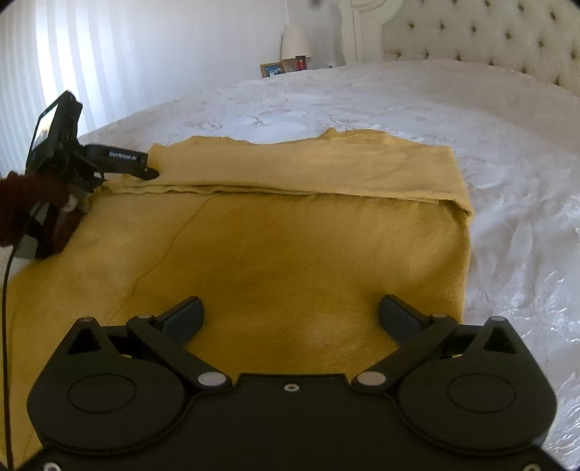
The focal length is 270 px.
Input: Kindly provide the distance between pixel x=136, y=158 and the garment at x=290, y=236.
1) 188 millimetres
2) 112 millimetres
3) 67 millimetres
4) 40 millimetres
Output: 1)
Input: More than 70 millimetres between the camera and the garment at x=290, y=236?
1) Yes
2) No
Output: 1)
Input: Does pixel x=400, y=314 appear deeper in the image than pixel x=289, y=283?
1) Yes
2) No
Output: 2)
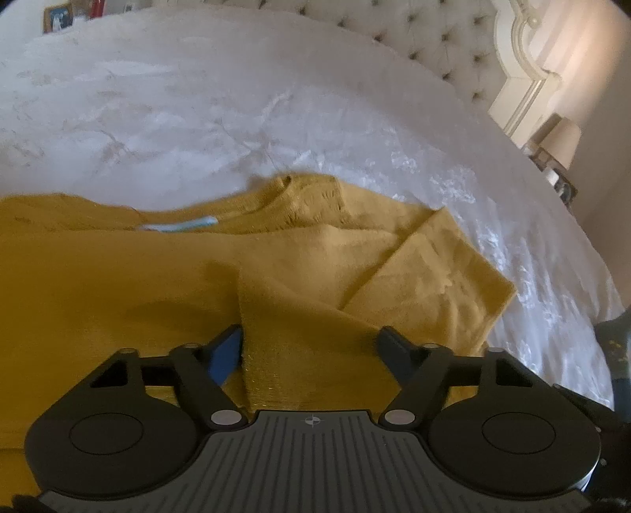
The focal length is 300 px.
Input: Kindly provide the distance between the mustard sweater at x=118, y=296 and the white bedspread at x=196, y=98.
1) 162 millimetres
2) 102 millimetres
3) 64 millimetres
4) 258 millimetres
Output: 4)
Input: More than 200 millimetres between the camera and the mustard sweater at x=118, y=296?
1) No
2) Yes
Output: 1)
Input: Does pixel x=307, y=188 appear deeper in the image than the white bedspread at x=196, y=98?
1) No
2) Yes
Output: 1)
